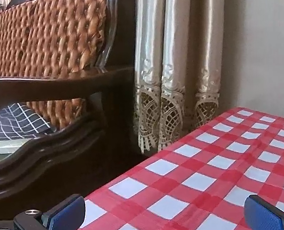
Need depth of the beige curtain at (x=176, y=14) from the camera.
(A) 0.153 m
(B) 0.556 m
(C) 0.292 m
B
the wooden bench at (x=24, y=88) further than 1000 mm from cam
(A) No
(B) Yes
A
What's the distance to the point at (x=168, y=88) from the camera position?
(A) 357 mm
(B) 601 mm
B
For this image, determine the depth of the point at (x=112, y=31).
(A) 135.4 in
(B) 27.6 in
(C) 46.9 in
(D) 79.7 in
B
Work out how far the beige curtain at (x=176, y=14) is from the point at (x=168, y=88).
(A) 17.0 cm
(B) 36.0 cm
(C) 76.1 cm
A
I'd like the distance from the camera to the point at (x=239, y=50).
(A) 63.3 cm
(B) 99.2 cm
A
